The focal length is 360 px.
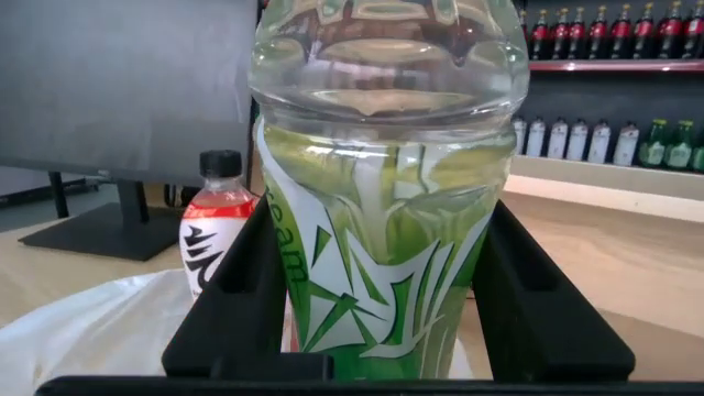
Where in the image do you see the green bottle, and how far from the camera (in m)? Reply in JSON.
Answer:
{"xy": [384, 220], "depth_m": 0.075}

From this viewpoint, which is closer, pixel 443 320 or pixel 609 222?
pixel 443 320

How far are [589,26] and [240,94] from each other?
1654mm

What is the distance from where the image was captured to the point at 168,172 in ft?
1.841

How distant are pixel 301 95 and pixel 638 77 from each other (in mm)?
2058

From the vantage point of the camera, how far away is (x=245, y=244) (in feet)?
0.307

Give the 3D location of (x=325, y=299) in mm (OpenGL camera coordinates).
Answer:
(-7, -25, -87)

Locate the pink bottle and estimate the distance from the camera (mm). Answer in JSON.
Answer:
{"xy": [215, 248], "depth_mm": 256}

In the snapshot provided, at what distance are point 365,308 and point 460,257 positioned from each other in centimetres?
2.6

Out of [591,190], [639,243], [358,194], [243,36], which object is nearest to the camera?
[358,194]

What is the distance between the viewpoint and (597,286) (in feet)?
1.478

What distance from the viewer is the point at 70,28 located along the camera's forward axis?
54.8cm

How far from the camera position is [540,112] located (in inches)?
71.84

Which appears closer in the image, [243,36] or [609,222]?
[609,222]

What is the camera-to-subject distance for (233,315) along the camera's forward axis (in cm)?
7.4

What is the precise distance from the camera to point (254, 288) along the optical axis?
0.083m

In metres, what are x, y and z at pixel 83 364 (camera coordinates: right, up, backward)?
(-0.212, -0.131, -0.281)

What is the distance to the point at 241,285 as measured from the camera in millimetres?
85

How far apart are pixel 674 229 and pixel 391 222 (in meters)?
0.475
